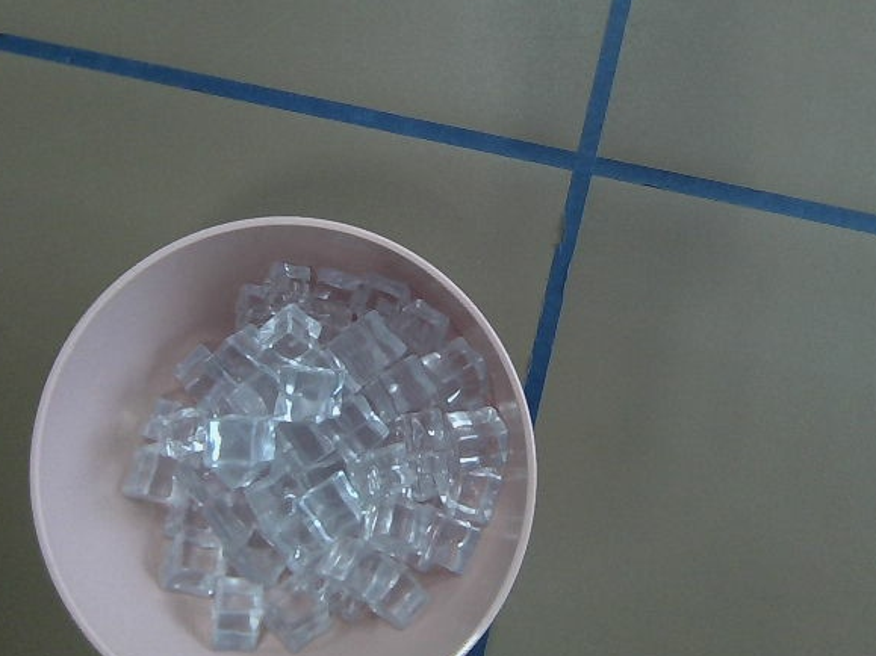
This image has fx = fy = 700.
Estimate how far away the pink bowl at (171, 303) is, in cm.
28.1
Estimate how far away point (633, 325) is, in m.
0.37
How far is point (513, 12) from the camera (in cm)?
37.8
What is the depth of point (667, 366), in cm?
36.6
